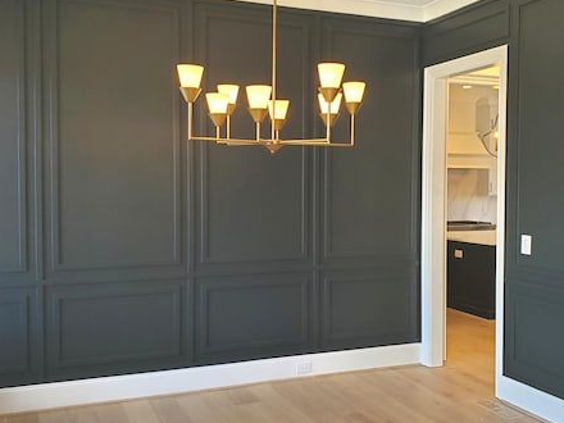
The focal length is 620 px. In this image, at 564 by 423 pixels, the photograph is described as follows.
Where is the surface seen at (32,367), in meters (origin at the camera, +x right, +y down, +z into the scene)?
(-1.69, 1.05, 4.29)

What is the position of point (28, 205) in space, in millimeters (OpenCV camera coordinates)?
(-1690, -39, 4230)

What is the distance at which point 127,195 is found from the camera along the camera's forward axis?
175 inches

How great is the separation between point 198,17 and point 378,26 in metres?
1.52

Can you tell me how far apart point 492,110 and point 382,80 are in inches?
155

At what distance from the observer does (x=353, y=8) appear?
5.00 meters

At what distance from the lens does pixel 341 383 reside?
4.83 metres

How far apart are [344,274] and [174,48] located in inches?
86.9

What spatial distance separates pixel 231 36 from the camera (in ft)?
15.3

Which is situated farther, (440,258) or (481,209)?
(481,209)

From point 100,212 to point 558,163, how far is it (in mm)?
3073

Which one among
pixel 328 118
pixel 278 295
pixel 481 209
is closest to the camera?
pixel 328 118

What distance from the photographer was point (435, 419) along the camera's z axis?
4078 millimetres

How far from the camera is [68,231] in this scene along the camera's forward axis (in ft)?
14.2

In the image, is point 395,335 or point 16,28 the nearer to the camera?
point 16,28

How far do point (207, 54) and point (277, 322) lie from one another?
212 centimetres

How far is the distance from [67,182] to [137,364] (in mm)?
1387

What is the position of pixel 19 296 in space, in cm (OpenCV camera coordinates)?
(-176, 57, 425)

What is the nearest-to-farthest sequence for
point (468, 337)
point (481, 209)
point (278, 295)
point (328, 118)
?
1. point (328, 118)
2. point (278, 295)
3. point (468, 337)
4. point (481, 209)

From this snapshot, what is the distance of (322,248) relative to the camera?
502 cm

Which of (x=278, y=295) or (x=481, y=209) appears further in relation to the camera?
(x=481, y=209)

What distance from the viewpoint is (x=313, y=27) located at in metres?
4.91

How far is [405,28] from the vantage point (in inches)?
205
